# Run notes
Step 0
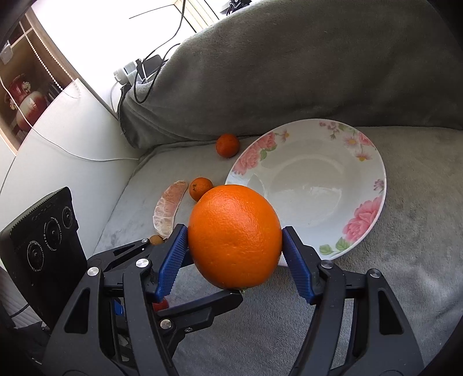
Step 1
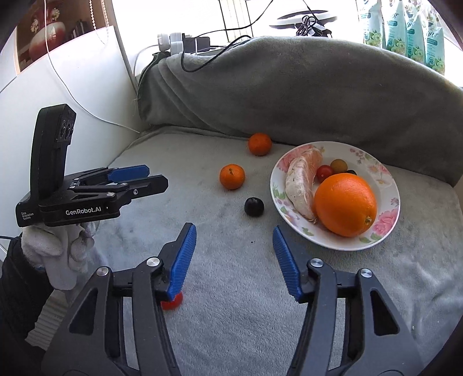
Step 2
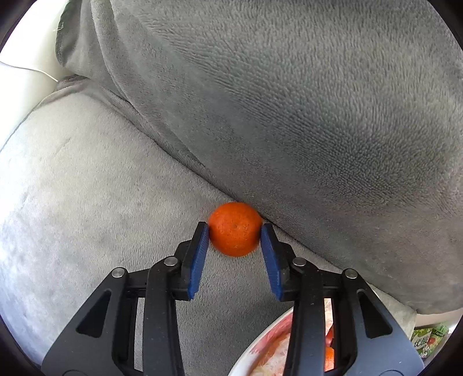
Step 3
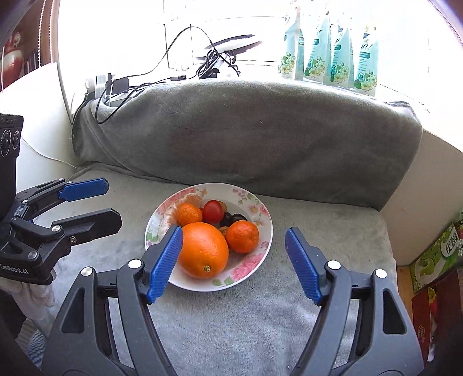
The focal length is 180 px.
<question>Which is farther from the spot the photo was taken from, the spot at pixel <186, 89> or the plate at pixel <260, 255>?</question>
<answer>the spot at pixel <186, 89></answer>
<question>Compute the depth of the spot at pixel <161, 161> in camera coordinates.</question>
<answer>328 millimeters</answer>
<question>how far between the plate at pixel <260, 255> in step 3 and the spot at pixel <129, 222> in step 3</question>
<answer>235 millimeters</answer>
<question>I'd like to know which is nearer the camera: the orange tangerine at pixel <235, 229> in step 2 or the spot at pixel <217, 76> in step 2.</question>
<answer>the spot at pixel <217, 76> in step 2</answer>
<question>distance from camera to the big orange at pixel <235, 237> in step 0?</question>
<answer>90 millimeters</answer>
